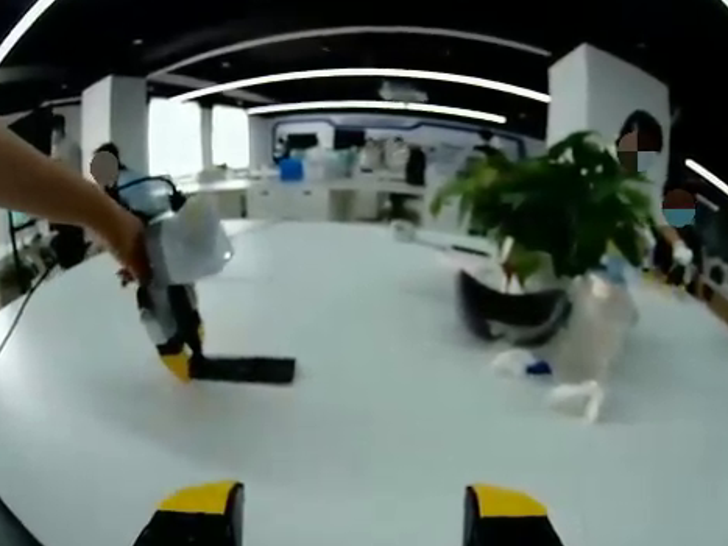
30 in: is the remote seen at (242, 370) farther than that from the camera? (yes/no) No.
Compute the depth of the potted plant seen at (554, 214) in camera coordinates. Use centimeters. 40.1
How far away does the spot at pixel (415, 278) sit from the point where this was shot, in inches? 26.5
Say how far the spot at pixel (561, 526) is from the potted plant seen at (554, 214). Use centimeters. 37.9
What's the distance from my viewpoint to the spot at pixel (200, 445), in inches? 9.6
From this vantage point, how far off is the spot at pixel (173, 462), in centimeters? 22.0
